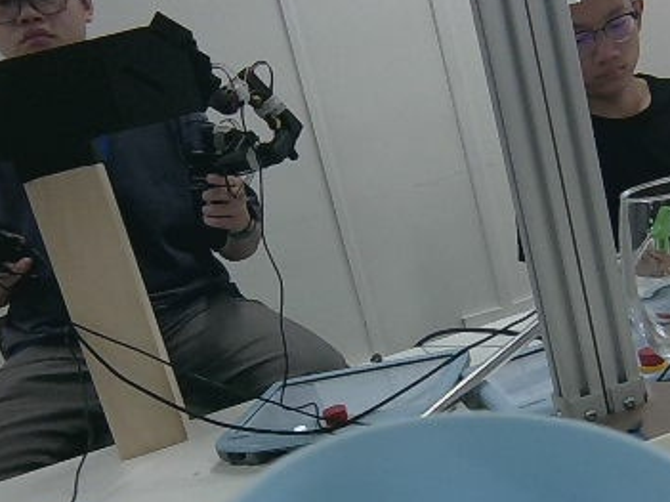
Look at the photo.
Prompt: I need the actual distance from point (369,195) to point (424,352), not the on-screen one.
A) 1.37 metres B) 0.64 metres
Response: A

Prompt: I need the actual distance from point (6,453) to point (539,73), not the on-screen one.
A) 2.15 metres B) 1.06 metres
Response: B

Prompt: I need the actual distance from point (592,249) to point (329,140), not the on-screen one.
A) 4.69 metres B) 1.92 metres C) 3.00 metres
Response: B

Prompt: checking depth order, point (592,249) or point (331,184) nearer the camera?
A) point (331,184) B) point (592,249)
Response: B

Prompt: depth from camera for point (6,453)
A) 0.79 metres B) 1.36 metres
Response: B

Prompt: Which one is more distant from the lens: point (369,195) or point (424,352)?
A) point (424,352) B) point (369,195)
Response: B

